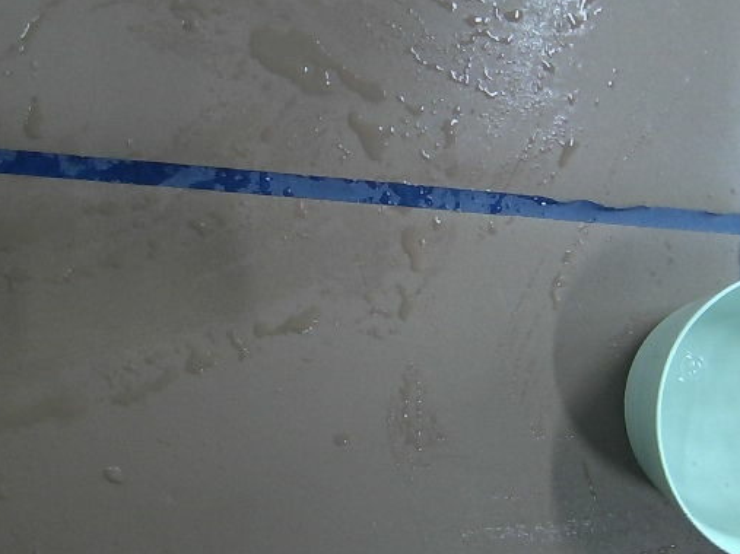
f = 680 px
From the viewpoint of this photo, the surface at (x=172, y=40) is 284 mm away.
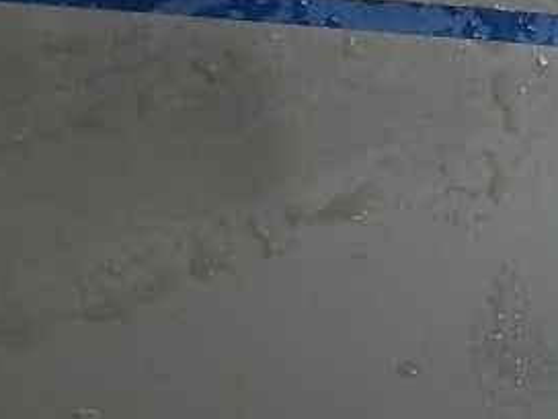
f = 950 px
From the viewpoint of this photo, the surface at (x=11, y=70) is 288 mm away.
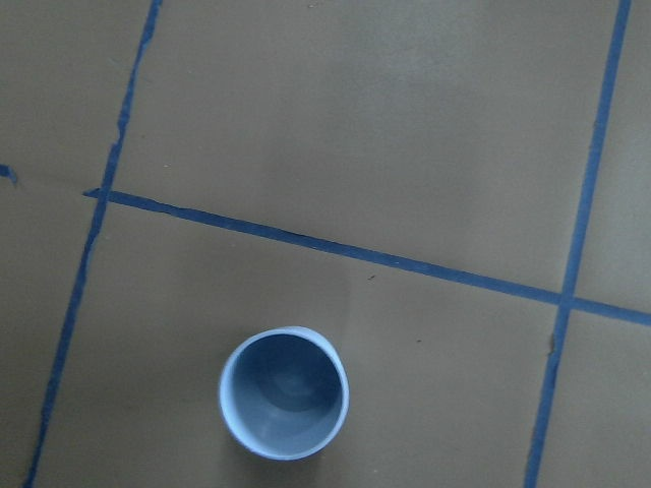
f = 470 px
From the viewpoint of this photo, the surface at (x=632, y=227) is 389 mm away.
